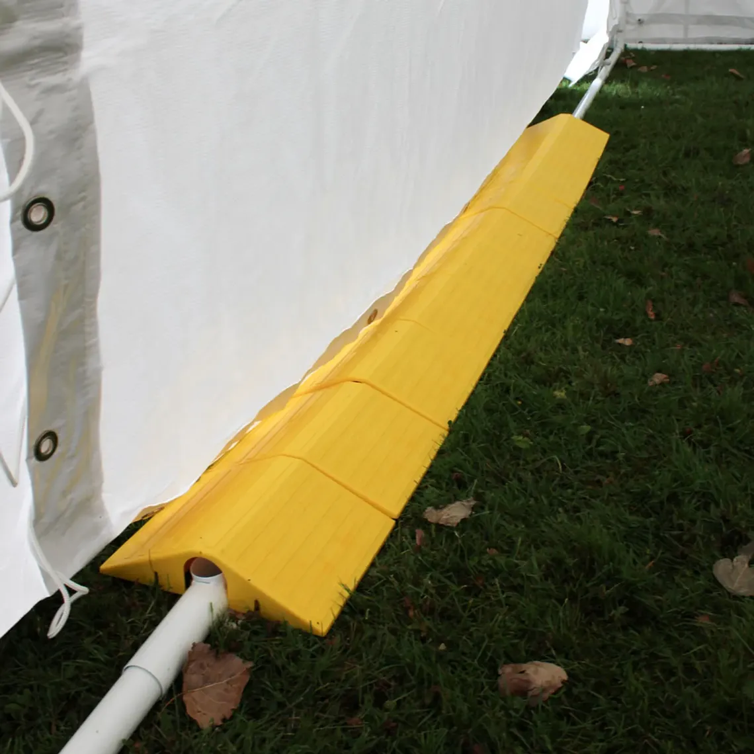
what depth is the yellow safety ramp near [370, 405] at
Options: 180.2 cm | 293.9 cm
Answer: 180.2 cm
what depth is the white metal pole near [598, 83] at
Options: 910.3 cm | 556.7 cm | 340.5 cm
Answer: 340.5 cm
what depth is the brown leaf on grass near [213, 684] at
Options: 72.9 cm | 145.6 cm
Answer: 145.6 cm
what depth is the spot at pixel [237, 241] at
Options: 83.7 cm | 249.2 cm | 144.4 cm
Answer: 144.4 cm
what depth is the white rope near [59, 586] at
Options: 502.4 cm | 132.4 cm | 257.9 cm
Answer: 132.4 cm
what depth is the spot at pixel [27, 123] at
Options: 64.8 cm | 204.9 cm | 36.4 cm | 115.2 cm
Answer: 115.2 cm
